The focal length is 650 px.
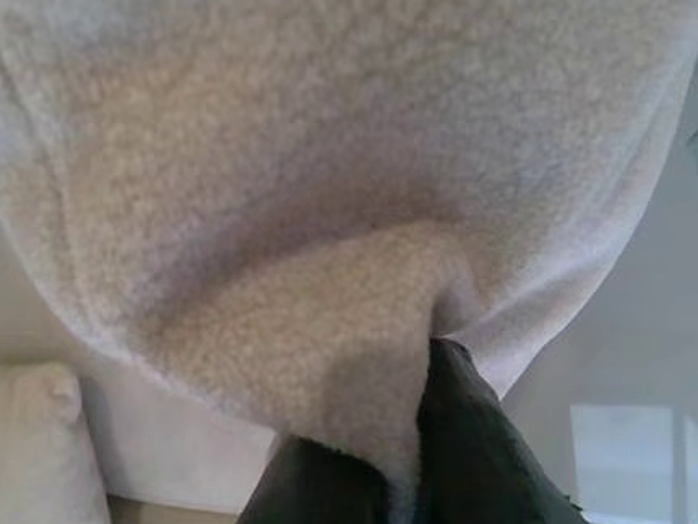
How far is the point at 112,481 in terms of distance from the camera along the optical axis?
44.6cm

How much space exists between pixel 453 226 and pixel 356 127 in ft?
0.06

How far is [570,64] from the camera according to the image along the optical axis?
0.217ft

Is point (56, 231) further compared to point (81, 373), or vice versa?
point (81, 373)

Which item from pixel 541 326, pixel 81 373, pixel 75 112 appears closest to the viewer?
pixel 75 112

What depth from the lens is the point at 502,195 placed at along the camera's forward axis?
71 mm

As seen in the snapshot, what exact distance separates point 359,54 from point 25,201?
34 millimetres

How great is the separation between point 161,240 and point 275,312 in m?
0.01

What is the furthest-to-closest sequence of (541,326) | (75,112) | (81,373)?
1. (81,373)
2. (541,326)
3. (75,112)

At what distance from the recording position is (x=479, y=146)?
0.219ft

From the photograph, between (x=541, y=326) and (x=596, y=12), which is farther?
(x=541, y=326)

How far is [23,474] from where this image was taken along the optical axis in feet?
1.18

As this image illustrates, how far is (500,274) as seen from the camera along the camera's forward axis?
77 mm

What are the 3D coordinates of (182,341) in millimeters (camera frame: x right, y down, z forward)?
(-16, 8, 61)

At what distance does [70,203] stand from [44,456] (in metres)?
0.36

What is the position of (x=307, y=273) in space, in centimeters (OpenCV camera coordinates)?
(-0.4, 0.1, 6.3)

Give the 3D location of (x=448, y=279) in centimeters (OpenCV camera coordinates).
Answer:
(1.0, 0.2, 6.7)

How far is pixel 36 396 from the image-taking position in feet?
1.19

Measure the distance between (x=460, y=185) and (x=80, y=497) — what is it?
1.289ft

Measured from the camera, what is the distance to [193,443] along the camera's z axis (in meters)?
0.39

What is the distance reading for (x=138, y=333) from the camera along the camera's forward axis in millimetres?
60

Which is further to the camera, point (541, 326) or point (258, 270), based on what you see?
point (541, 326)
